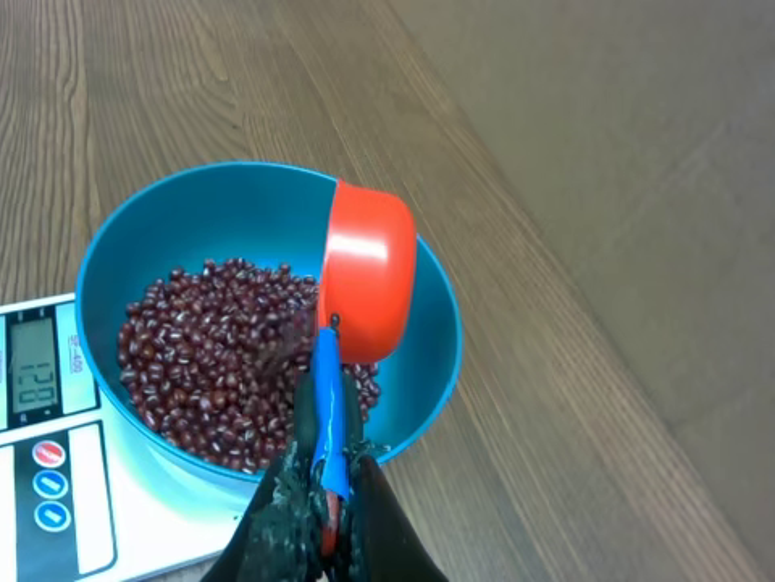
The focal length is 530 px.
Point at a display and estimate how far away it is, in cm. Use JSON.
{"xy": [34, 379], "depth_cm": 26.4}
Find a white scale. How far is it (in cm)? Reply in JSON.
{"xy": [81, 510], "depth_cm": 23.2}
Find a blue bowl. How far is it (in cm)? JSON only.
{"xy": [236, 209], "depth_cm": 28.6}
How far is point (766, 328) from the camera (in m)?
0.322
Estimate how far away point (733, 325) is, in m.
0.338
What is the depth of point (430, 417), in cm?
20.9
